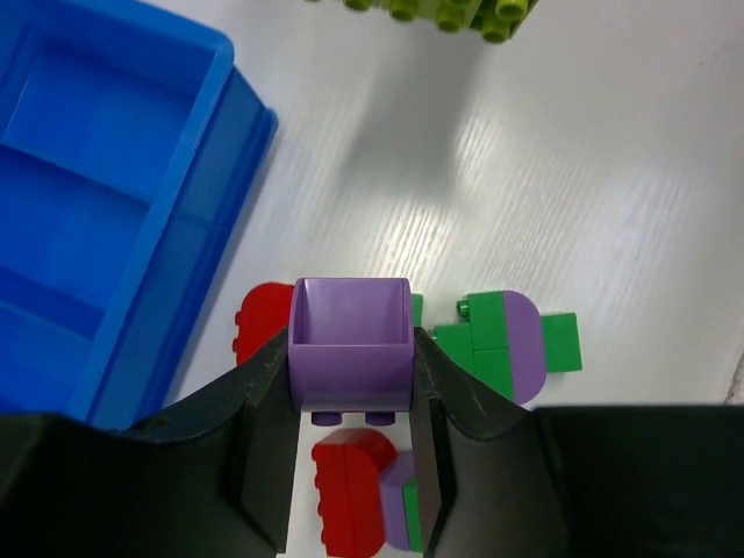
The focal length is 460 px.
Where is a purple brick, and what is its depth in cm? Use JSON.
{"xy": [523, 316], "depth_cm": 24.9}
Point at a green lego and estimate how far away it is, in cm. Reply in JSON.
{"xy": [559, 326], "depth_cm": 24.8}
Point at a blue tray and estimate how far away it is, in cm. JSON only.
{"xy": [135, 134], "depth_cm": 31.0}
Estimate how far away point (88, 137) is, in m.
0.314
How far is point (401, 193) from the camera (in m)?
0.291
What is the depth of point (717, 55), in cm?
27.6
